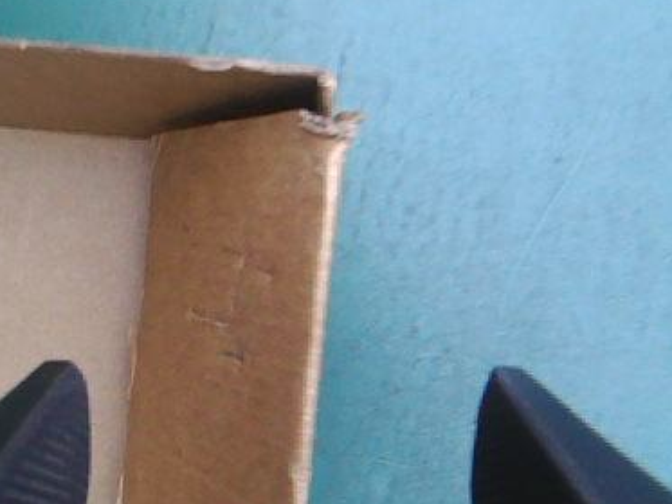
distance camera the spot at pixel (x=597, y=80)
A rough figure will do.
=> About 12 inches
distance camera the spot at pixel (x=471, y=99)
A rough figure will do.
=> About 12 inches
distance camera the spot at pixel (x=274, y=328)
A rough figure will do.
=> About 8 inches
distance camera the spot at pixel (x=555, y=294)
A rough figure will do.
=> About 12 inches
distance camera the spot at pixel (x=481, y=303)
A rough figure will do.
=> About 12 inches
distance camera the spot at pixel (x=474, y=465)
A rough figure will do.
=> About 5 inches
